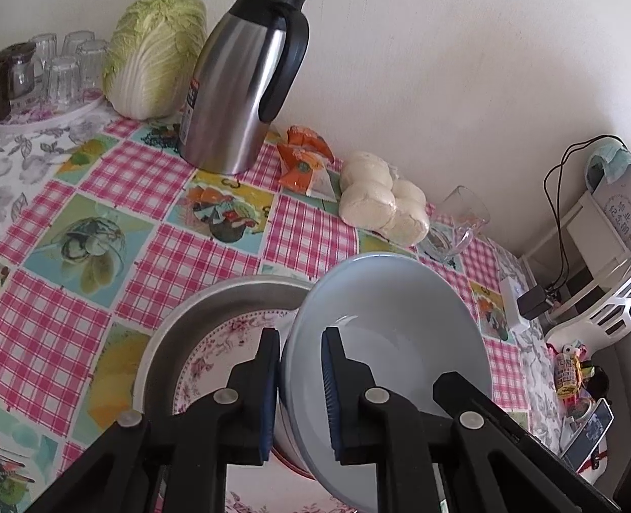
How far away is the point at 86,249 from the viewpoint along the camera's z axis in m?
0.26

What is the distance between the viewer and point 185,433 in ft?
0.20

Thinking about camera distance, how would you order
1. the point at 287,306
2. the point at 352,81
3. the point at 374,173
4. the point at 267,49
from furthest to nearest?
the point at 352,81 → the point at 374,173 → the point at 267,49 → the point at 287,306

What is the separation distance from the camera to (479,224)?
1.489ft

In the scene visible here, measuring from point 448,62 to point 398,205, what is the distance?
304 millimetres

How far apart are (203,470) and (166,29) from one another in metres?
0.44

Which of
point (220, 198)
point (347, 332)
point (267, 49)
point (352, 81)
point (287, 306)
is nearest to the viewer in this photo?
point (347, 332)

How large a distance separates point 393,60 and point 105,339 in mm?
585

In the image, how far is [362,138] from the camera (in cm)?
58.8

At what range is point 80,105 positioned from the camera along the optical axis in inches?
13.70

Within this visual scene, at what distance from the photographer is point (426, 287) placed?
6.17 inches

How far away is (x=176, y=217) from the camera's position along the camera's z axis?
334 mm

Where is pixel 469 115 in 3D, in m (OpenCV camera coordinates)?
(0.313, -0.281, 0.524)

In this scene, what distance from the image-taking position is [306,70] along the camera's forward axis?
0.49 m

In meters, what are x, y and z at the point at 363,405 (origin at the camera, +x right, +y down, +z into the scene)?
(0.013, 0.039, 0.074)

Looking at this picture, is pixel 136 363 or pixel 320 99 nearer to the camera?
pixel 136 363

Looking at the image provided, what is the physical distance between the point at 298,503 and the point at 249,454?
18.2cm

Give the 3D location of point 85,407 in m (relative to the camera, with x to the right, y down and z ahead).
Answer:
(-0.186, 0.124, 0.180)

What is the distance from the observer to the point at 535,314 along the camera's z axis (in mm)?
489

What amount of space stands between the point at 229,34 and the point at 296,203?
0.25 meters

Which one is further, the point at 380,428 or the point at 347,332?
the point at 347,332

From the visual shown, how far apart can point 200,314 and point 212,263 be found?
0.11 meters

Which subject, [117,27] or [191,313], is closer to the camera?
[191,313]
